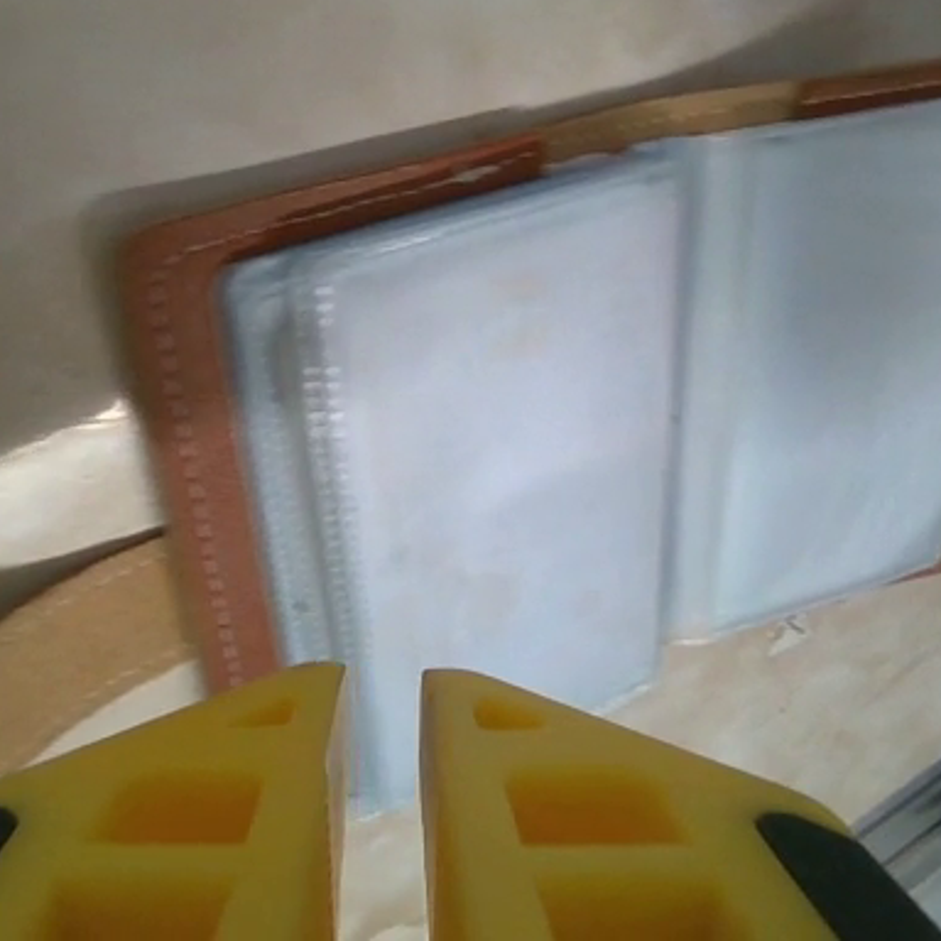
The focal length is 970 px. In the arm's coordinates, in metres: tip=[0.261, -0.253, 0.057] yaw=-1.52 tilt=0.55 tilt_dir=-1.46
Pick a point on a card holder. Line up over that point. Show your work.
Card holder: at (616, 403)
Spot straight below the gripper: (233, 528)
Gap right in the image ≈ 0.057 m
Gap up in the image ≈ 0.006 m
Image right, in the arm's axes = (cos(yaw), sin(yaw)) = (cos(-1.52), sin(-1.52)) = (0.051, -0.999)
Image up, in the arm's axes = (-sin(yaw), cos(yaw)) = (0.999, 0.051)
Move = gap right × image right + gap up × image up = 0.057 × (0.051, -0.999) + 0.006 × (0.999, 0.051) = (0.009, -0.057) m
Target = tip + move = (0.261, -0.253) + (0.009, -0.057) = (0.270, -0.310) m
Distance to move = √(0.009² + (-0.057)²) = 0.058 m
Lined up before moving (within 0.02 m)? 0.058 ≥ 0.02, so no
